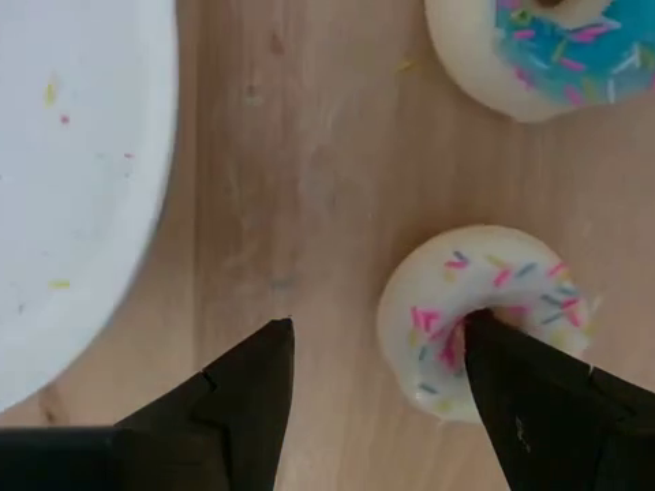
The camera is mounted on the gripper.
How far should you strafe to line up with the white plate at 3,205?
[A] right by 91 millimeters
[B] left by 91 millimeters
B
Which way should you move, and how far in each direction, so you point directly at the small blue donut at 564,48?
[A] right by 32 millimeters, down by 63 millimeters
[B] left by 32 millimeters, up by 63 millimeters
[C] left by 32 millimeters, down by 63 millimeters
[D] right by 32 millimeters, up by 63 millimeters
D
Need depth of the white plate at 3,205 from the camera.
[A] 107 millimeters
[B] 381 millimeters
[C] 202 millimeters
[D] 719 millimeters
A
Tell me how the hand must move, in its own frame, to be at the small white sprinkled donut at 496,293.
[A] left by 25 millimeters, up by 13 millimeters, back by 8 millimeters
[B] right by 25 millimeters, up by 13 millimeters, back by 8 millimeters
B
how far is the white plate at 3,205 off the gripper line vertically in the hand cam
[A] down by 29 millimeters
[B] up by 29 millimeters
B
